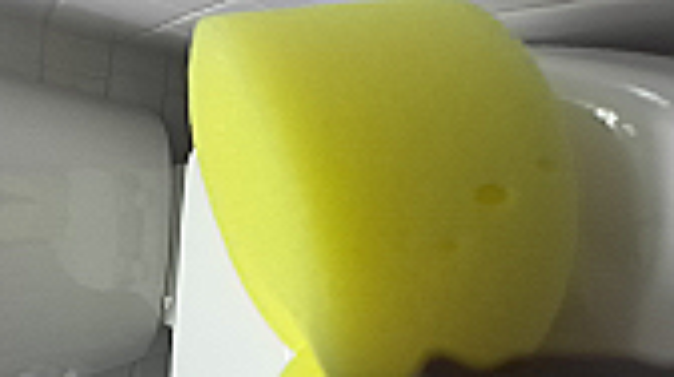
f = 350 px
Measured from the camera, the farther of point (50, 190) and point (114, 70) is point (114, 70).
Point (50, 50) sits 47.0 centimeters from the camera.
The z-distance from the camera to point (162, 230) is 43.2 centimeters.
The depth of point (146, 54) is 54.2 centimeters.
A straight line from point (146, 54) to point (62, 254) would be 32.8 centimeters long.
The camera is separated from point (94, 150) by 39.5 centimeters.
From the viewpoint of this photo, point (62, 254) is 37.4 centimeters away.
